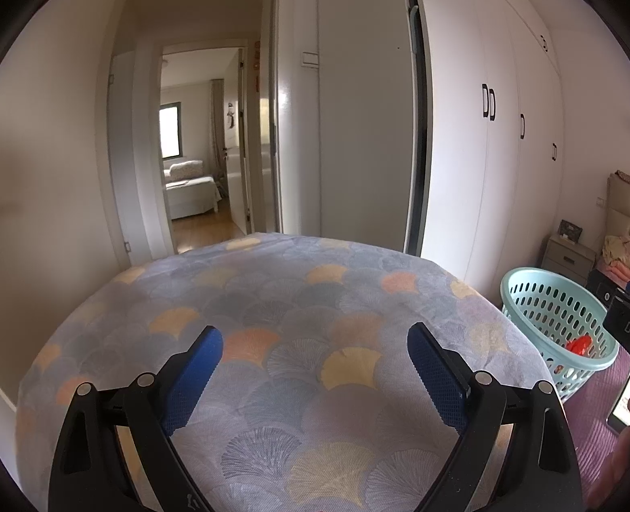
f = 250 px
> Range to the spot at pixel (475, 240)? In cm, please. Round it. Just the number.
79
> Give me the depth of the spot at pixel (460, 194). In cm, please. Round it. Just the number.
64
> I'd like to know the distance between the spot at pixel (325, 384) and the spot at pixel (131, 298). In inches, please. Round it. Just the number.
11
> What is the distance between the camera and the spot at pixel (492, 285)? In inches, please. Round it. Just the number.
42
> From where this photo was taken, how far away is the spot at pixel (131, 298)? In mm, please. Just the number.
259
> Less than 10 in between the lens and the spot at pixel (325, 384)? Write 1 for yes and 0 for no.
1
